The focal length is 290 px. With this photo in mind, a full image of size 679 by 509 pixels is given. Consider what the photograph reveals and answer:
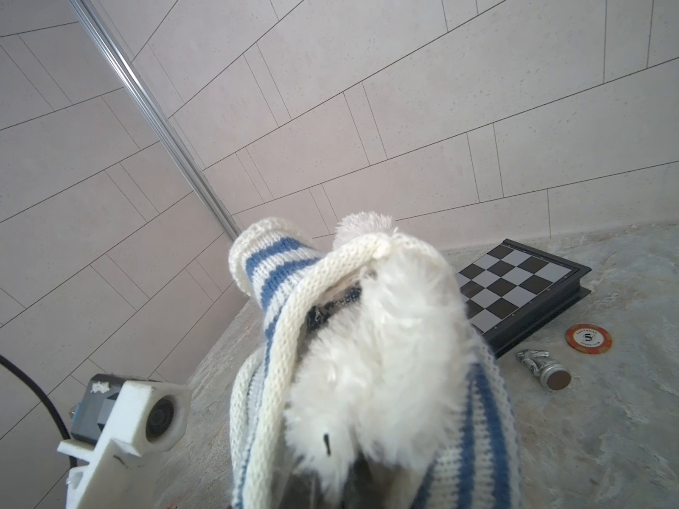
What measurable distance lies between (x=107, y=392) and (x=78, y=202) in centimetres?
63.0

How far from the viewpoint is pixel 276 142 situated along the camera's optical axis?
63.7 cm

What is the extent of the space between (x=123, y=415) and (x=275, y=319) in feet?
0.35

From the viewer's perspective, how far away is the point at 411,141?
1.740ft

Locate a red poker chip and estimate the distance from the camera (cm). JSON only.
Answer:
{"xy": [587, 338], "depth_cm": 34.8}

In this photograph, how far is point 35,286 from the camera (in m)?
0.50

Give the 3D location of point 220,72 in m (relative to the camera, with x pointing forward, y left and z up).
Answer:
(0.595, 0.246, 0.345)

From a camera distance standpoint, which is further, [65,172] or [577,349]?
[65,172]

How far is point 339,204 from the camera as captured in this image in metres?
0.67

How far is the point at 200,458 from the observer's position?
1.445 feet

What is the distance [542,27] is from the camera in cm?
39.6

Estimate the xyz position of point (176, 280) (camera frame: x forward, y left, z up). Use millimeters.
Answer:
(709, 422, -64)

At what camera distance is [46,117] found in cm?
55.5

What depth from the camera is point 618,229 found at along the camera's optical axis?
469 mm

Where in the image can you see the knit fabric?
(477, 440)

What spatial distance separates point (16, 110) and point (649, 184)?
3.483 ft

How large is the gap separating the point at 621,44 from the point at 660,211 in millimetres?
230

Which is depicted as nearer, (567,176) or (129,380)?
(129,380)
